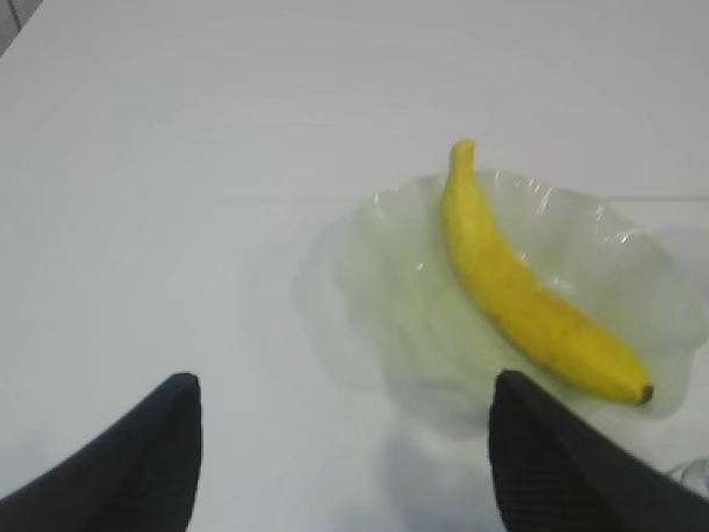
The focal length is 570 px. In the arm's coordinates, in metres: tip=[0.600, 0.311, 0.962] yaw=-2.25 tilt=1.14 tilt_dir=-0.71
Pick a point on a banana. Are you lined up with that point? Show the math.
Banana: at (557, 336)
Going straight down, the gripper lands: below the picture
Error right in the picture ≈ 0.142 m
Error up in the picture ≈ 0.149 m
Picture right, in the arm's axes = (cos(yaw), sin(yaw)) = (cos(-2.25), sin(-2.25)) = (-0.628, -0.778)
Picture up, in the arm's axes = (-sin(yaw), cos(yaw)) = (0.778, -0.628)
Move = error right * picture right + error up * picture up = 0.142 * (-0.628, -0.778) + 0.149 * (0.778, -0.628) = (0.027, -0.204) m
Goal = tip + move = (0.600, 0.311) + (0.027, -0.204) = (0.627, 0.107) m
Distance to move = sqrt(0.027^2 + (-0.204)^2) = 0.206 m
Lined up (within 0.02 m)? 0.206 >= 0.02, so no
